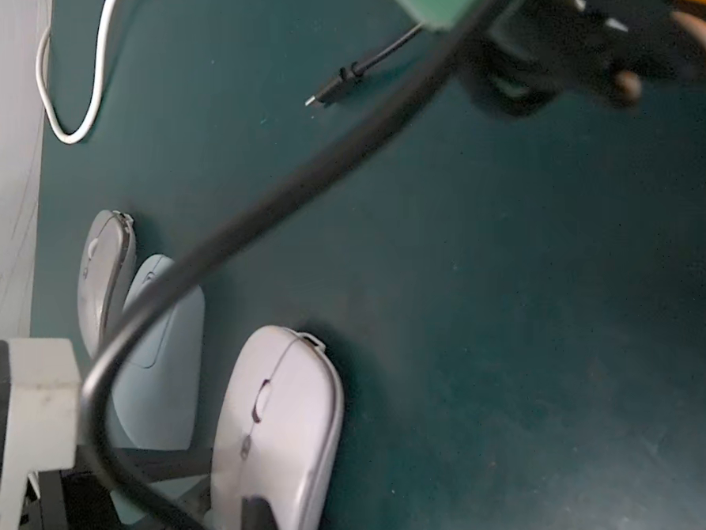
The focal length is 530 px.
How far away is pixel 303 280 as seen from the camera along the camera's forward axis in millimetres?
230

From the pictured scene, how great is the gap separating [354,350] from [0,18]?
1.876ft

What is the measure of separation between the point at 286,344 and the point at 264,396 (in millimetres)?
22

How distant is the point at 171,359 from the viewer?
0.859 ft

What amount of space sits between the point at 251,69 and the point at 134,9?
0.576ft

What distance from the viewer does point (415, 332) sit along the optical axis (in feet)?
0.629

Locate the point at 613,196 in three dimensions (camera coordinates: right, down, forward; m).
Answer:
(0.061, -0.017, 0.153)

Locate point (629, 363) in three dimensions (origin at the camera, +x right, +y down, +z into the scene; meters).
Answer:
(0.062, 0.021, 0.151)

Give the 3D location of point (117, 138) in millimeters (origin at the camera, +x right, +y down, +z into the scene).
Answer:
(-181, -92, 378)

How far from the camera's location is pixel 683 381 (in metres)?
0.144

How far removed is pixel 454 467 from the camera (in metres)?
0.182

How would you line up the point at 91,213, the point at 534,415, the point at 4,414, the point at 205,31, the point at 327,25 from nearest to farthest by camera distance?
the point at 4,414
the point at 534,415
the point at 327,25
the point at 205,31
the point at 91,213

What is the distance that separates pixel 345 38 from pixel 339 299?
97mm

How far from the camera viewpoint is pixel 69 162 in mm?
462

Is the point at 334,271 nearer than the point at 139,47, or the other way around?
the point at 334,271

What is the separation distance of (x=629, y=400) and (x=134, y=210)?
303 mm

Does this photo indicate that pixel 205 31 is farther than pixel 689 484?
Yes

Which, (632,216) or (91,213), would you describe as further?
(91,213)

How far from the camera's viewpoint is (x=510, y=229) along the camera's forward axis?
171 millimetres

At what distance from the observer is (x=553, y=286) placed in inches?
6.39

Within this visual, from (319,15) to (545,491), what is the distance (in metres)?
0.178

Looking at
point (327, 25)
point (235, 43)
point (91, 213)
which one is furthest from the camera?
point (91, 213)

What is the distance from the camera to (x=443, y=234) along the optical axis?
18.5 centimetres
